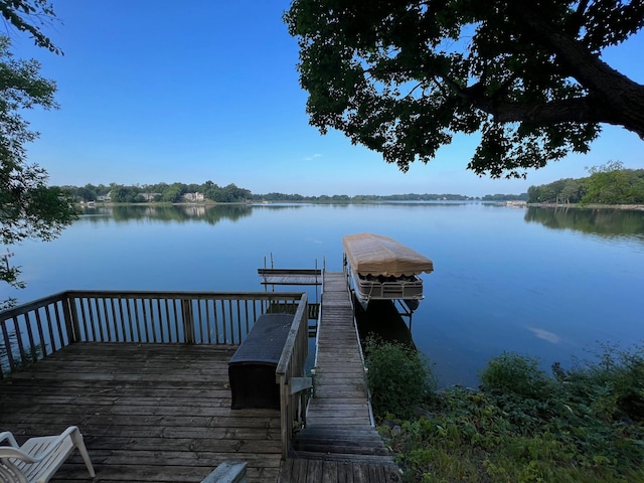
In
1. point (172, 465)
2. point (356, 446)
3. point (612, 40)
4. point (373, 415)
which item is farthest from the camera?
point (373, 415)

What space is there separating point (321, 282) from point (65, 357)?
1127cm

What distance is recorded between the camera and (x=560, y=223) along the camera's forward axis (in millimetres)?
51719

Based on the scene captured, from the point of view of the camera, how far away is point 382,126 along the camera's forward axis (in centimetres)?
591

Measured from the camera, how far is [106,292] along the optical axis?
4.51m

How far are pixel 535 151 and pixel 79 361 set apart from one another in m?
8.51

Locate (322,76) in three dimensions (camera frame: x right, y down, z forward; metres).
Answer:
(0.01, -2.63, 4.36)

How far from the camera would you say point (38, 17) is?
134 inches

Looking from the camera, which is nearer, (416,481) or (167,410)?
(416,481)

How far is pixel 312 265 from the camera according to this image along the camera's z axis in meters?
24.2

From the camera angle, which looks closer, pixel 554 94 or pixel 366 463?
pixel 366 463

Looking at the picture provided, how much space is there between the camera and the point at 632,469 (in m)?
2.81

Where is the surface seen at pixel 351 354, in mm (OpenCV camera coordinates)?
(798, 3043, 7324)

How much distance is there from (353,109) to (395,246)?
325 inches

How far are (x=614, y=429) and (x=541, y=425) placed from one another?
0.88 metres

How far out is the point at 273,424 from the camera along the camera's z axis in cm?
284

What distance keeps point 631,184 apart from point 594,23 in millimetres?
101349

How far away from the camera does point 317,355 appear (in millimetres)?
7234

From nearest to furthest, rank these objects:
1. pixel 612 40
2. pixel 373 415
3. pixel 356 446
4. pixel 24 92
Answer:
1. pixel 356 446
2. pixel 612 40
3. pixel 373 415
4. pixel 24 92

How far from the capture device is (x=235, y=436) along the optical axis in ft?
8.86

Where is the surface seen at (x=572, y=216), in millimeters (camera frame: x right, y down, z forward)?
(58845, -5802, 64125)

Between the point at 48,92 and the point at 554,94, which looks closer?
the point at 554,94

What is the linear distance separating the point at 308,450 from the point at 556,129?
5.92m
